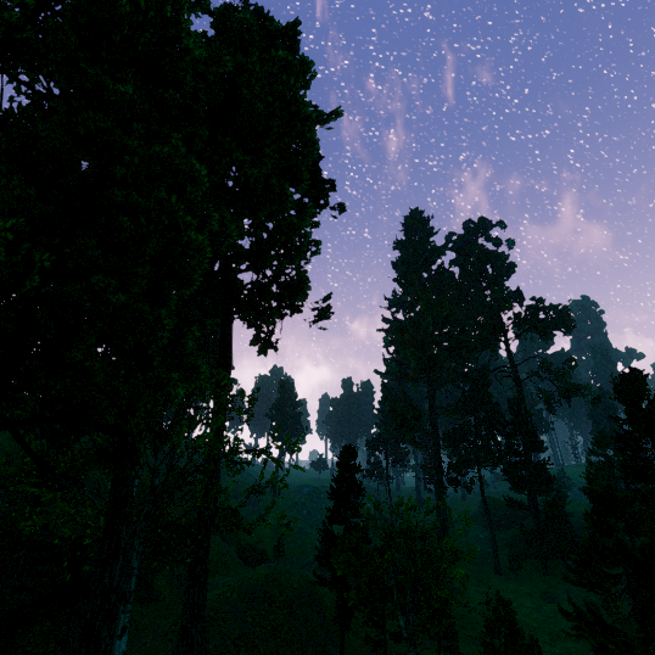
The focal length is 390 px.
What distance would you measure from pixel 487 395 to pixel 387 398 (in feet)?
54.8

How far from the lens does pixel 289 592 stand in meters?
34.1

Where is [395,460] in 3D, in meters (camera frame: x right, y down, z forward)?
(13.25, 26.26, 78.37)

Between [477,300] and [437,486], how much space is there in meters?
34.3

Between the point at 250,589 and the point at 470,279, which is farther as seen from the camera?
the point at 470,279

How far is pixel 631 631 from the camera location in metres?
44.3

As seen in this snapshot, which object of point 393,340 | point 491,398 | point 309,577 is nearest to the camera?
point 309,577

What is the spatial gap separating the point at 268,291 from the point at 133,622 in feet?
93.2

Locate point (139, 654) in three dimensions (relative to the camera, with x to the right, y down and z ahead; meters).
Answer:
(-12.75, 22.12, 26.23)

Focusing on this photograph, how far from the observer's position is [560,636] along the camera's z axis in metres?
40.7

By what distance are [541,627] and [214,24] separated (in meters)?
60.6

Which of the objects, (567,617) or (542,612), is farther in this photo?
(542,612)

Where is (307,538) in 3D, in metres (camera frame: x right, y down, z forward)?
(-3.53, 36.31, 67.80)

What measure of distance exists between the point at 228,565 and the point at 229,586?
902 centimetres

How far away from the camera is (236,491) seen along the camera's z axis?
76765 mm

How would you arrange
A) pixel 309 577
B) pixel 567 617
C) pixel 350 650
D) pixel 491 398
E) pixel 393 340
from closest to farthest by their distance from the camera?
pixel 567 617
pixel 350 650
pixel 309 577
pixel 491 398
pixel 393 340

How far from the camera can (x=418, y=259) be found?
8000 cm

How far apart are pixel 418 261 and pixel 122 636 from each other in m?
74.4

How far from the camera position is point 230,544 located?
174 ft

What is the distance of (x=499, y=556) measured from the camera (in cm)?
6297

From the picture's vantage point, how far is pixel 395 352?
7581 cm

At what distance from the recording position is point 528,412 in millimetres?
63193

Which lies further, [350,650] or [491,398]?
[491,398]
